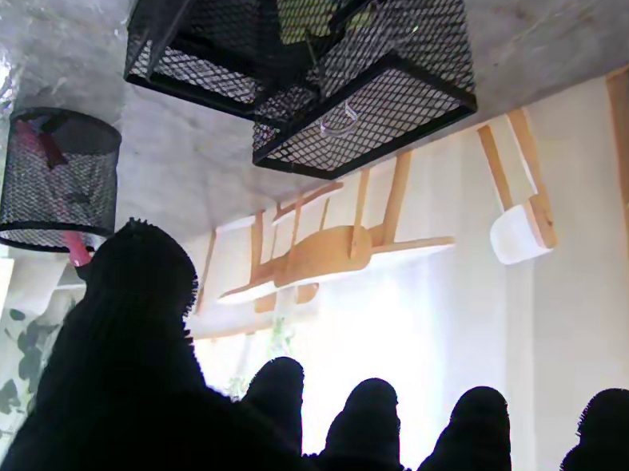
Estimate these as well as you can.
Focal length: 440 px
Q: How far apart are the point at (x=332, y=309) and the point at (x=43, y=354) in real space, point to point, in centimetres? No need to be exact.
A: 89 centimetres.
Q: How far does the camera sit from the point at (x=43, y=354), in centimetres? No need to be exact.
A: 105 centimetres.
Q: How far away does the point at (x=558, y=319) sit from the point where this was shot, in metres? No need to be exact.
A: 0.28 metres.
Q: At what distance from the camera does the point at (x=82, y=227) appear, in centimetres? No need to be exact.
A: 36 centimetres.
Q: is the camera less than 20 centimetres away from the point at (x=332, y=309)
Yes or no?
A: No.
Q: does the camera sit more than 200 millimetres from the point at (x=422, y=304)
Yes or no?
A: Yes.
